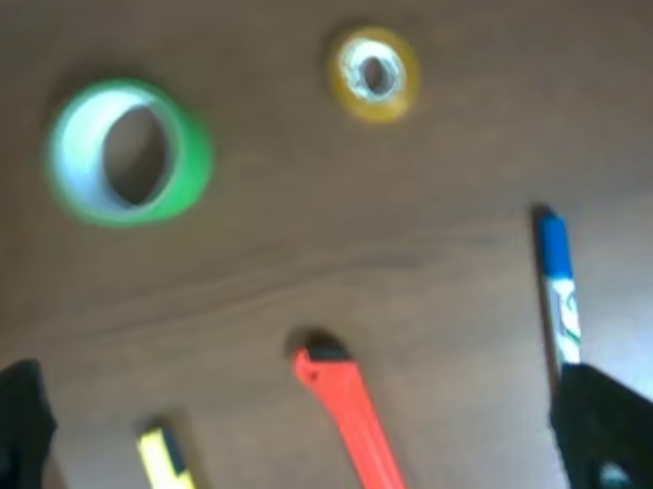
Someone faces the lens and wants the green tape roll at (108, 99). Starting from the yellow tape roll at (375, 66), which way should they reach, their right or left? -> Right.
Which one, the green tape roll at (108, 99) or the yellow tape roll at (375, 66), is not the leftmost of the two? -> The yellow tape roll.
